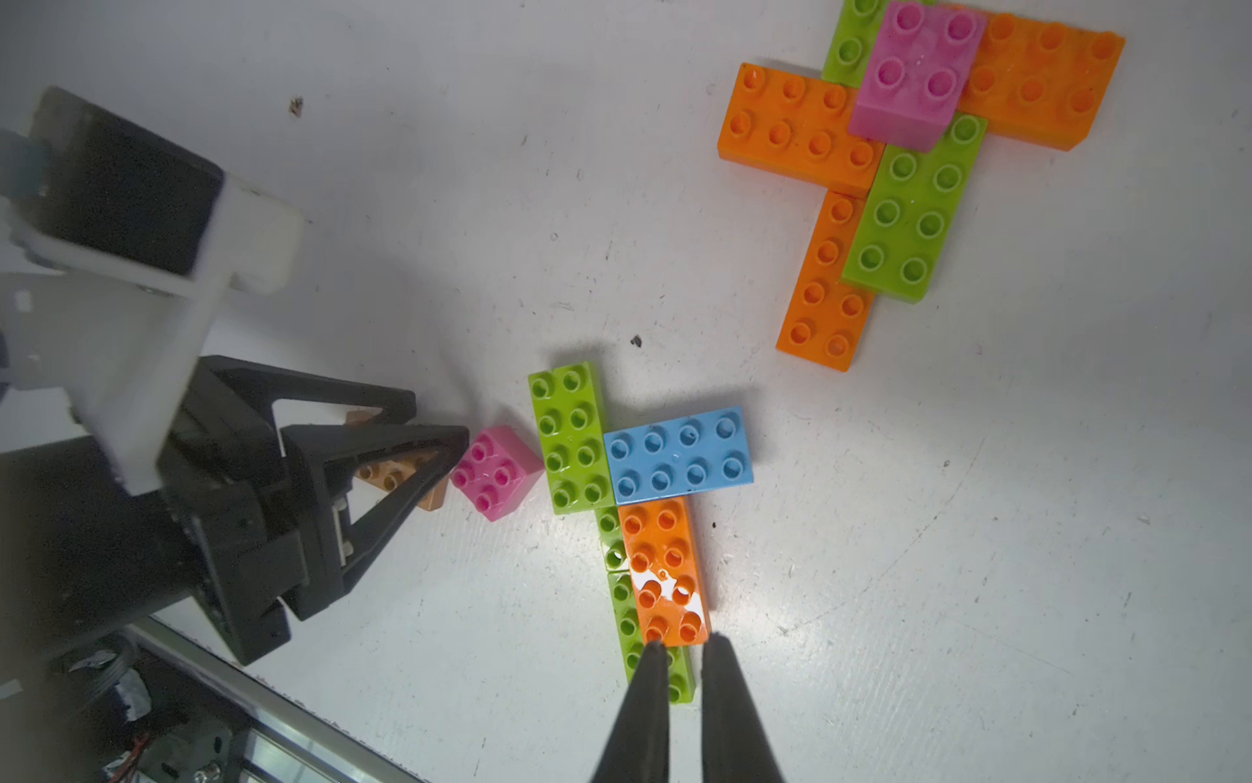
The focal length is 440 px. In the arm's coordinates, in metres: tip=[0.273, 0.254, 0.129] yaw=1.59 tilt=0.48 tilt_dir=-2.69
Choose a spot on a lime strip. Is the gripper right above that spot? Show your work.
Lime strip: at (623, 607)
Spot straight below the gripper: (701, 508)
Gap right in the picture ≈ -0.036 m
Gap up in the picture ≈ -0.045 m
Picture right, in the arm's axes = (cos(yaw), sin(yaw)) = (cos(1.59), sin(1.59)) = (-0.019, 1.000)
Picture up, in the arm's axes = (-sin(yaw), cos(yaw)) = (-1.000, -0.019)
Move = gap right × picture right + gap up × picture up = -0.036 × (-0.019, 1.000) + (-0.045) × (-1.000, -0.019) = (0.046, -0.035) m
New position = tip + move = (0.273, 0.254) + (0.046, -0.035) = (0.319, 0.219) m
Distance to move = √(0.046² + (-0.035)²) = 0.058 m
Lined up (within 0.02 m)? 0.058 ≥ 0.02, so no
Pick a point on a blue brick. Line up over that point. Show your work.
Blue brick: at (677, 455)
Spot straight below the gripper: (701, 508)
Gap right in the picture ≈ -0.009 m
Gap up in the picture ≈ 0.025 m
Picture right, in the arm's axes = (cos(yaw), sin(yaw)) = (cos(1.59), sin(1.59)) = (-0.019, 1.000)
Picture up, in the arm's axes = (-sin(yaw), cos(yaw)) = (-1.000, -0.019)
Move = gap right × picture right + gap up × picture up = -0.009 × (-0.019, 1.000) + 0.025 × (-1.000, -0.019) = (-0.025, -0.009) m
New position = tip + move = (0.273, 0.254) + (-0.025, -0.009) = (0.248, 0.245) m
Distance to move = √((-0.025)² + (-0.009)²) = 0.027 m
Lined up to begin with (within 0.02 m)? 0.027 ≥ 0.02, so no
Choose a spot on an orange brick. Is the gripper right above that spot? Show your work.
Orange brick: at (665, 568)
Spot straight below the gripper: (701, 508)
Gap right in the picture ≈ -0.014 m
Gap up in the picture ≈ -0.023 m
Picture right, in the arm's axes = (cos(yaw), sin(yaw)) = (cos(1.59), sin(1.59)) = (-0.019, 1.000)
Picture up, in the arm's axes = (-sin(yaw), cos(yaw)) = (-1.000, -0.019)
Move = gap right × picture right + gap up × picture up = -0.014 × (-0.019, 1.000) + (-0.023) × (-1.000, -0.019) = (0.023, -0.014) m
New position = tip + move = (0.273, 0.254) + (0.023, -0.014) = (0.296, 0.240) m
Distance to move = √(0.023² + (-0.014)²) = 0.027 m
Lined up (within 0.02 m)? 0.027 ≥ 0.02, so no
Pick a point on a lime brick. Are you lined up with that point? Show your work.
Lime brick: at (568, 442)
Spot straight below the gripper: (701, 508)
Gap right in the picture ≈ -0.059 m
Gap up in the picture ≈ 0.029 m
Picture right, in the arm's axes = (cos(yaw), sin(yaw)) = (cos(1.59), sin(1.59)) = (-0.019, 1.000)
Picture up, in the arm's axes = (-sin(yaw), cos(yaw)) = (-1.000, -0.019)
Move = gap right × picture right + gap up × picture up = -0.059 × (-0.019, 1.000) + 0.029 × (-1.000, -0.019) = (-0.028, -0.060) m
New position = tip + move = (0.273, 0.254) + (-0.028, -0.060) = (0.245, 0.194) m
Distance to move = √((-0.028)² + (-0.060)²) = 0.066 m
Lined up (within 0.02 m)? 0.066 ≥ 0.02, so no
